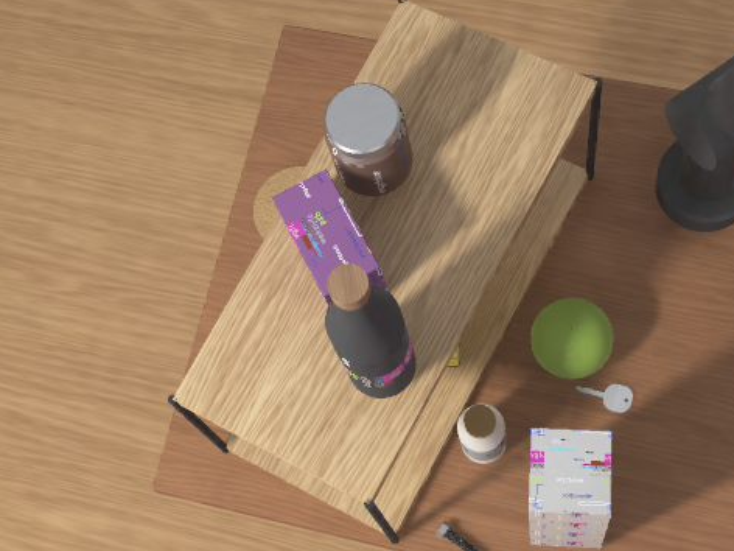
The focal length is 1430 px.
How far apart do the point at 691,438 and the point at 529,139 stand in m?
0.354

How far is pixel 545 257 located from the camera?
148.3 centimetres

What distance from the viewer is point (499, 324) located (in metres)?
1.457

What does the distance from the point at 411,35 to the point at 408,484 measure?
43.7 cm

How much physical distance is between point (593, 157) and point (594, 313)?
0.164 meters

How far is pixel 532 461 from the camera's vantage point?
1.208 m

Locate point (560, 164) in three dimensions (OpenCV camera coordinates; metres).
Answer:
(0.201, -0.115, 1.503)

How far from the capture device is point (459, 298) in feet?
4.102

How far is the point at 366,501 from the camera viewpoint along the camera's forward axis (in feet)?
3.950

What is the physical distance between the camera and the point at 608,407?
1431 mm

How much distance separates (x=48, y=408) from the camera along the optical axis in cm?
242.8

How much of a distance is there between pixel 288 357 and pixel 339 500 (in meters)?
0.231

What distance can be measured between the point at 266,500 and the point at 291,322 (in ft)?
0.866

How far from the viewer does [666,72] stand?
8.158 ft

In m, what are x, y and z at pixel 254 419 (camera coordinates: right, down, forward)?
(-0.098, 0.125, 1.238)

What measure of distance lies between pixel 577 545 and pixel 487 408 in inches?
6.59

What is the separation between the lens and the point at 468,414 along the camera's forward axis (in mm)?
1346

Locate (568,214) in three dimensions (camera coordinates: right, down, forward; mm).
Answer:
(208, -63, 1494)
